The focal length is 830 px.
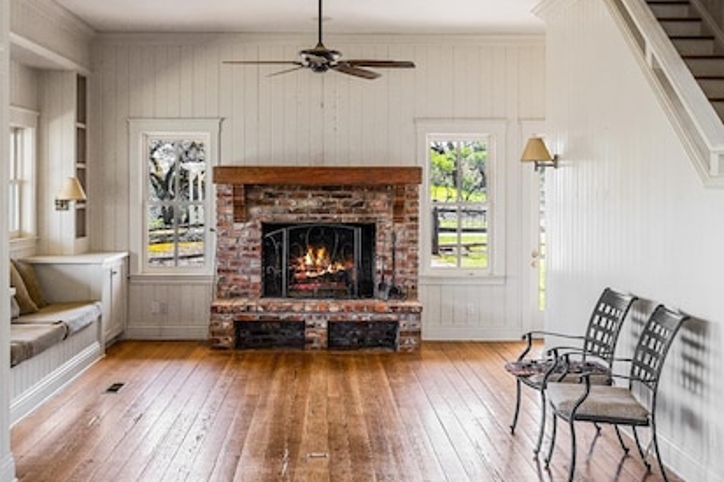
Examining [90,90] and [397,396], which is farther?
[90,90]

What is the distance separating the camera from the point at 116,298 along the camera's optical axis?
8209 millimetres

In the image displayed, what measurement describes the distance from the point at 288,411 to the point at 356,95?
12.6ft

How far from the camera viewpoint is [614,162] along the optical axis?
5678 mm

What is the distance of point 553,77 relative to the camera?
7075 millimetres

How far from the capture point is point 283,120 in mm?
8542

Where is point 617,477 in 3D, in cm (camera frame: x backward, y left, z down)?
(-470, -140, 129)

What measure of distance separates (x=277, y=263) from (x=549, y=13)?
3.61m

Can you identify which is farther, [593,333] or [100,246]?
[100,246]

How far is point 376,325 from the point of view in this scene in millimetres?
8363

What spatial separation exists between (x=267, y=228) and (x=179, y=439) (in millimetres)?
3564

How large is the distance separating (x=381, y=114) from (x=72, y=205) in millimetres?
3242

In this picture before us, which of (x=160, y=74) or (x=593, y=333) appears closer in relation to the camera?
(x=593, y=333)

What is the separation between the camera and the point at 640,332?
531 centimetres

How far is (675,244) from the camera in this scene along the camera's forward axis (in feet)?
15.8

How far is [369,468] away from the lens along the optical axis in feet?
15.4

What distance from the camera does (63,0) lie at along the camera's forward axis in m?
6.92

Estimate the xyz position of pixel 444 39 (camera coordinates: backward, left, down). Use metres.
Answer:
(-8.54, -0.85, -2.10)

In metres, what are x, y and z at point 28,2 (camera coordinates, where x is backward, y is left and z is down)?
(-6.52, 2.72, -1.95)

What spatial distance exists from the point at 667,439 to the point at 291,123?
4.96 m

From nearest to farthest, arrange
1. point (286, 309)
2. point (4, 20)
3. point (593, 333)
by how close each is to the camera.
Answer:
point (4, 20), point (593, 333), point (286, 309)

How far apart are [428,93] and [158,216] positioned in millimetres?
3132

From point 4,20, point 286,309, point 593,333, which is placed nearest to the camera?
point 4,20
